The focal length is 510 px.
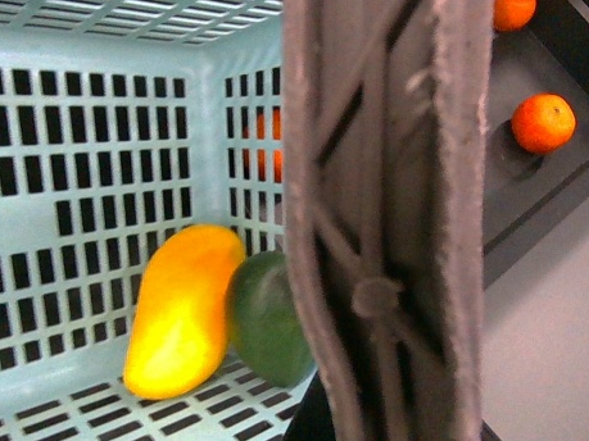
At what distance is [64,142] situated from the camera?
297mm

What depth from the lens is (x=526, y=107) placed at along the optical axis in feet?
2.091

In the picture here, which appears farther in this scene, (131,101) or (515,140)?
(515,140)

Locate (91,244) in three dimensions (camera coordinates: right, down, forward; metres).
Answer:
(-0.123, 0.015, 0.315)

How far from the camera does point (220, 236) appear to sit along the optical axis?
314 millimetres

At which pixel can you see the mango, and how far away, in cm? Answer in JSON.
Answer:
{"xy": [179, 310], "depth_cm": 28.5}

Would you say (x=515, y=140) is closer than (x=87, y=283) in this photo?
No

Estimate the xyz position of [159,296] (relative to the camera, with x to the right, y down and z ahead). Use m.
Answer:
(-0.075, 0.043, 0.288)

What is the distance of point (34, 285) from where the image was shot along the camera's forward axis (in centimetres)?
29.8

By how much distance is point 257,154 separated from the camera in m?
0.315

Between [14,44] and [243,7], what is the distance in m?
0.124

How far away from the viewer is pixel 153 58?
32.0 cm

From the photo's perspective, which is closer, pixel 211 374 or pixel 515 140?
pixel 211 374

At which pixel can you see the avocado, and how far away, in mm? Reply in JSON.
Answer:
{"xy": [267, 321], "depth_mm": 267}

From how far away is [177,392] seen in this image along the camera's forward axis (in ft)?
0.936

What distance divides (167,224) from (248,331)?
99 millimetres

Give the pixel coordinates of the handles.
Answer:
(386,183)

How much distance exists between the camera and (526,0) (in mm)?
667

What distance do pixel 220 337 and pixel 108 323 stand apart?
7.5 cm

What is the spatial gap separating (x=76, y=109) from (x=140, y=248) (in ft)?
0.292
